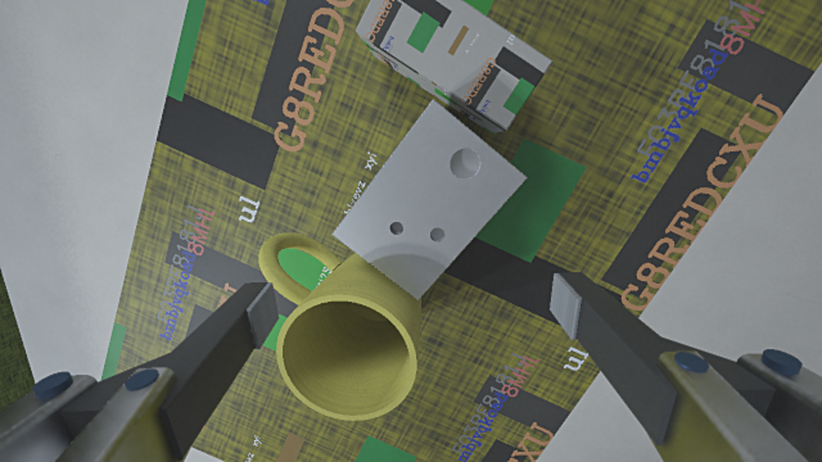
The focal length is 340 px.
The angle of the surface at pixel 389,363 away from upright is 2°.
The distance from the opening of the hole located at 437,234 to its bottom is 0.005m.
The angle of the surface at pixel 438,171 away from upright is 90°.
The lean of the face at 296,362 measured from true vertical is 0°.
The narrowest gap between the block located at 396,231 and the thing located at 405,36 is 0.009m.
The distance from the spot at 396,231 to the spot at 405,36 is 0.098m.
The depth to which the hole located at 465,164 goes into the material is 0.004m.
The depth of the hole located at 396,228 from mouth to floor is 0.007m.
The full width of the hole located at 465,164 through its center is 0.015m.
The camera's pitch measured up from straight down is 15°.
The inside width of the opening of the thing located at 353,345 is 0.065m.
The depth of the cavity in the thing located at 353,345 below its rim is 0.092m.
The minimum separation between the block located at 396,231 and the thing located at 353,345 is 0.005m.
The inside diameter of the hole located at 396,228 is 0.007m.
